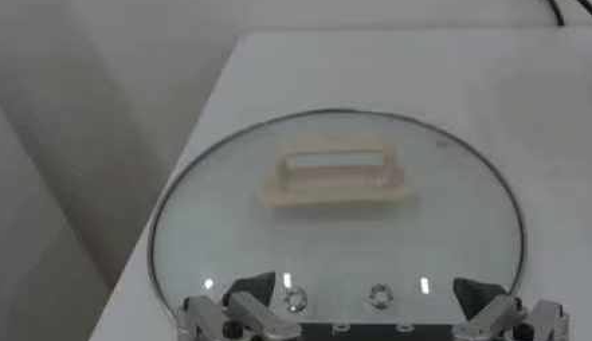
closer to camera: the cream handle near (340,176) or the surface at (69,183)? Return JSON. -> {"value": "cream handle near (340,176)"}
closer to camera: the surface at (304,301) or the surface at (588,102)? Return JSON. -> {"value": "surface at (304,301)"}
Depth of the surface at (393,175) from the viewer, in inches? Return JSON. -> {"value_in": 12.5}
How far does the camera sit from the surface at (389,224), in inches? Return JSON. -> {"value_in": 12.8}
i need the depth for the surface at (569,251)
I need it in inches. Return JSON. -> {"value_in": 11.7}
